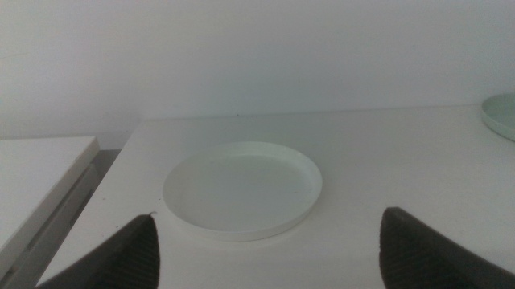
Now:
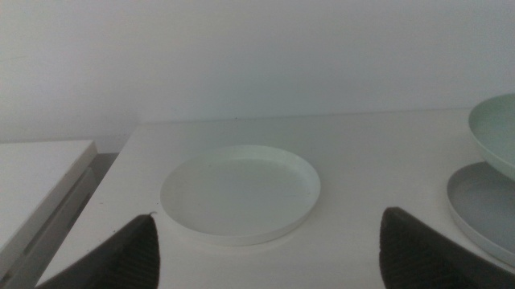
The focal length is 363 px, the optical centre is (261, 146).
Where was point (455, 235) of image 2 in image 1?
[457, 232]
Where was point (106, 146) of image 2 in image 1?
[108, 142]
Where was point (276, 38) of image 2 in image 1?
[278, 34]
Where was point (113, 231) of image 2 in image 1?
[116, 227]
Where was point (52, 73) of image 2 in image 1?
[55, 69]
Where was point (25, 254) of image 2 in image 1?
[28, 249]
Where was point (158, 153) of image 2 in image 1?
[160, 150]
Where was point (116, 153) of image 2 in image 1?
[118, 150]
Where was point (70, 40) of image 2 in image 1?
[72, 36]
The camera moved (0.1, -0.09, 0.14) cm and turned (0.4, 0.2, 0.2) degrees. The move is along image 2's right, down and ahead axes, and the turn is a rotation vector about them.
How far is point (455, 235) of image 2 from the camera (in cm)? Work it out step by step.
In image 1: (457, 232)
Lens distortion: small
Corrected for the turn = (457, 232) rotated by (-0.4, -0.2, -0.2) degrees = (456, 234)
Disparity in x = 456 − 455 = 1 px, too small to triangulate
Depth ≈ 35.4 cm
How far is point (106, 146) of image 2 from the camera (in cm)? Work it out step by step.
In image 1: (108, 142)
Lens distortion: small
Corrected for the turn = (108, 142) rotated by (-0.4, -0.2, -0.2) degrees = (107, 145)
Disparity in x = 107 − 106 = 1 px, too small to triangulate
Depth ≈ 65.1 cm
